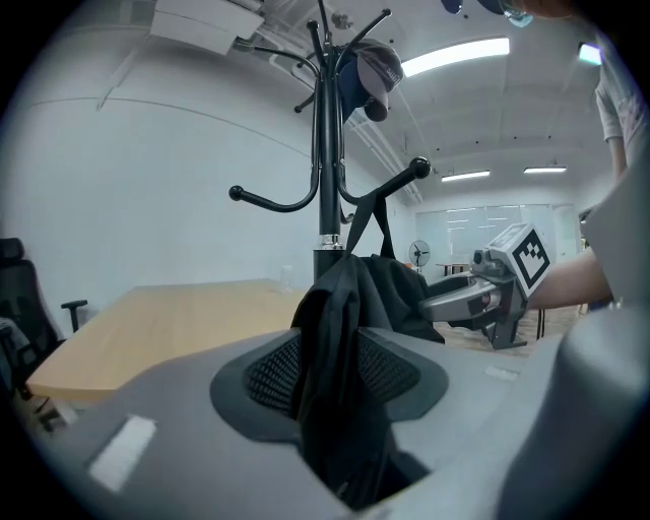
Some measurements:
How far into the scene is point x=394, y=201, counting from the camera?
a: 2.4 m b: 3.7 m c: 8.5 m d: 5.6 m
Answer:
b
How far back from the lens is point x=282, y=195?
a: 0.8 m b: 1.4 m c: 0.5 m d: 0.3 m
Answer:
b
Please give distance of point x=437, y=219 from point x=394, y=201.
a: 0.9 m b: 7.7 m c: 1.9 m d: 3.8 m
Answer:
c
Check whether the distance from the camera to point x=437, y=219 exceeds 9 m.
a: Yes b: No
Answer:
b
From the camera, how far is point x=236, y=181?
a: 2.2 m b: 1.1 m
Answer:
b
Looking at this photo, what's the depth of point x=407, y=211?
a: 2.8 m b: 1.7 m c: 4.6 m
Answer:
c
Not the pixel distance, the real one: how far is point x=282, y=195 from point x=235, y=226?
a: 0.6 m b: 0.3 m c: 0.1 m d: 1.2 m
Answer:
a
